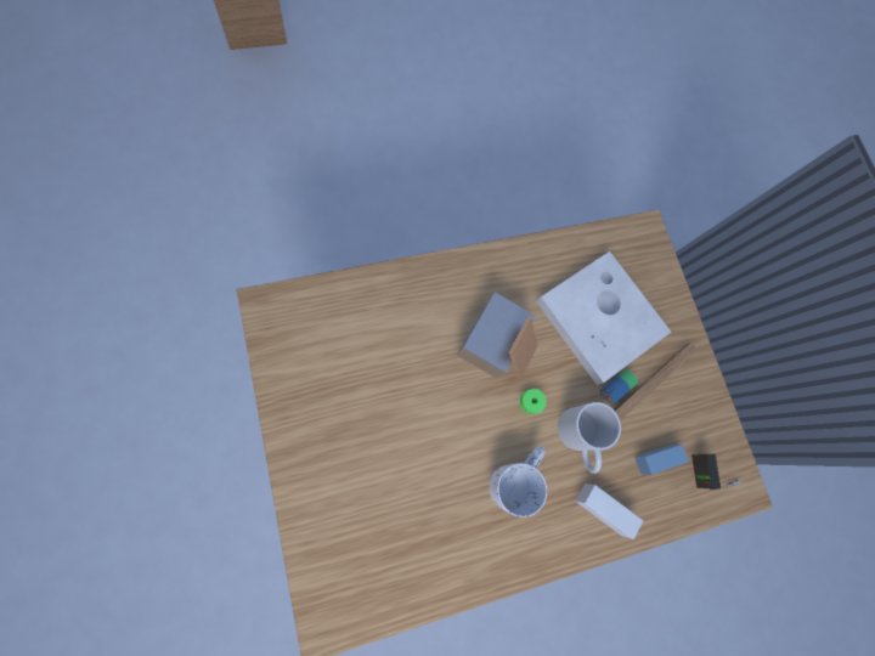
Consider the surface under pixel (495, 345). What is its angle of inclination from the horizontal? around 0°
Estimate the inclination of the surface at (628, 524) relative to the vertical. around 89°
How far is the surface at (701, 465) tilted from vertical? around 1°
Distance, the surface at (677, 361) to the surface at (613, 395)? around 16 centimetres
